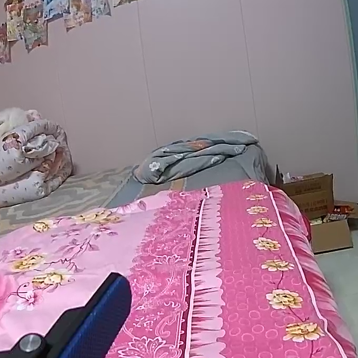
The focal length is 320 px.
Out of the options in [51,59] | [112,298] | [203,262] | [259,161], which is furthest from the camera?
[51,59]

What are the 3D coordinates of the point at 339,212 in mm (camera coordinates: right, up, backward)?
(820, -176, -1518)

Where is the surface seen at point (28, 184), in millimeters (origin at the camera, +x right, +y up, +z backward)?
(-806, -26, -1584)

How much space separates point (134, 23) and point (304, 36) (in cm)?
99.6

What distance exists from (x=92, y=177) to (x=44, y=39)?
982 mm

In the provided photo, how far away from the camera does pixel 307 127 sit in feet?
5.665

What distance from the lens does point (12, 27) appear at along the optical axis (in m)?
1.895

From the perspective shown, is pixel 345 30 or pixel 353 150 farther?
pixel 353 150

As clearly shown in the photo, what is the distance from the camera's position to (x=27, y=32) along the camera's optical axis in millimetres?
1886

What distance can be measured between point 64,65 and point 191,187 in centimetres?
128.8

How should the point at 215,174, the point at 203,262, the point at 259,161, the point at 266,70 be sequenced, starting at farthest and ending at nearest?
the point at 266,70 > the point at 259,161 > the point at 215,174 > the point at 203,262

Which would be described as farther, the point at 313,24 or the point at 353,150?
the point at 353,150

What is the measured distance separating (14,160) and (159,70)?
94.3 centimetres

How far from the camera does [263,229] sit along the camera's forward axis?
0.634 m

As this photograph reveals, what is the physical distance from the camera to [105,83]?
6.196 ft

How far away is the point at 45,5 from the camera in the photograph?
1814 mm

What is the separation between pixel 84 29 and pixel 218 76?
2.982ft

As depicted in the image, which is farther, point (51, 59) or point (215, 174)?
point (51, 59)

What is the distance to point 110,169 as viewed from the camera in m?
1.973

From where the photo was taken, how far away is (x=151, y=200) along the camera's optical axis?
1002 mm

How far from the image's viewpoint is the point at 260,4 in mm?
1592

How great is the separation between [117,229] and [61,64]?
151.7cm

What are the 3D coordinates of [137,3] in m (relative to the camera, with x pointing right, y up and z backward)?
(-0.300, 1.020, -1.720)
